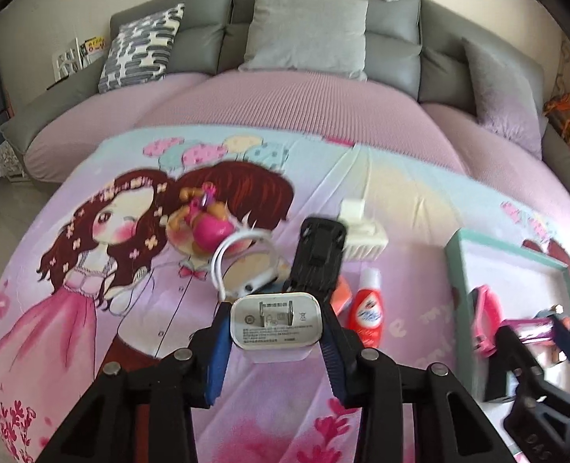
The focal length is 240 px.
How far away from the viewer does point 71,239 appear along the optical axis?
20.7cm

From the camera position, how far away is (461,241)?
20.8 centimetres

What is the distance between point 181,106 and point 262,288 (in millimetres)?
500

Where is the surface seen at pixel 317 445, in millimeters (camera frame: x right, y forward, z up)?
(25, 114, -143)

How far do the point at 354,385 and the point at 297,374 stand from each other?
0.101 meters

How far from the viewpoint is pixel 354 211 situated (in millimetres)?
216

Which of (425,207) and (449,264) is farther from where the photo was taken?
(425,207)

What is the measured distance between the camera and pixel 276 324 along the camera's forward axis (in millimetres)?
104

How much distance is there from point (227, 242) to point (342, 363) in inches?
5.04

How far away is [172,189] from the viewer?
25.6 centimetres

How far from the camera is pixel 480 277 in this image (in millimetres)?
197

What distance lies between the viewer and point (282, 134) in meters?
0.357

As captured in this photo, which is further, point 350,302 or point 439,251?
point 439,251

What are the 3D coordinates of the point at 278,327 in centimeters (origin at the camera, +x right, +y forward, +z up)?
(-0.3, 10.3, -4.3)

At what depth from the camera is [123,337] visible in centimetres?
15.2

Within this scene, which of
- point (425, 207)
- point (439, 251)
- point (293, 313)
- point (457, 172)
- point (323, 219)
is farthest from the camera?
point (457, 172)

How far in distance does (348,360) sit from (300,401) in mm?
97

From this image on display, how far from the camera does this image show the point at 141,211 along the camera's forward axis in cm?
23.5

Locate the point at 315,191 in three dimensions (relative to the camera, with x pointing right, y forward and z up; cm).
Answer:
(3.4, 26.4, 4.5)

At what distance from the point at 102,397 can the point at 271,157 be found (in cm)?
30.0

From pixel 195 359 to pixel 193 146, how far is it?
0.316 m

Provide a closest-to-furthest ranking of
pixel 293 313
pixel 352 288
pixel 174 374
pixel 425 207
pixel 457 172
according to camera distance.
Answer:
pixel 174 374 < pixel 293 313 < pixel 352 288 < pixel 425 207 < pixel 457 172

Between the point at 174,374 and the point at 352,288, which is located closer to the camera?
the point at 174,374
